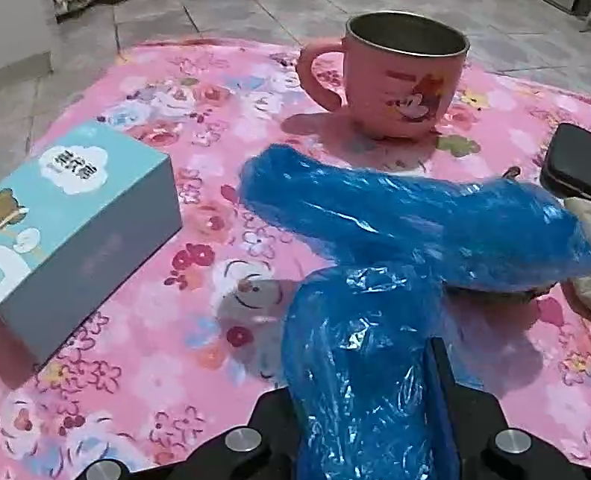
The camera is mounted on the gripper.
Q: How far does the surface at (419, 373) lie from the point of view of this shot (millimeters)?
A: 99 millimeters.
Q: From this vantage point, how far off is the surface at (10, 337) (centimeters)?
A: 19.3 centimeters.
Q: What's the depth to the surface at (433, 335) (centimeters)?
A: 10.9 centimeters.
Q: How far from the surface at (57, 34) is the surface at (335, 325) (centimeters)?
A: 183.6 centimeters.
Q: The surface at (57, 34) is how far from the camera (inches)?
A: 57.9 inches.
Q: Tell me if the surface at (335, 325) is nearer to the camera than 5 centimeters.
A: No.
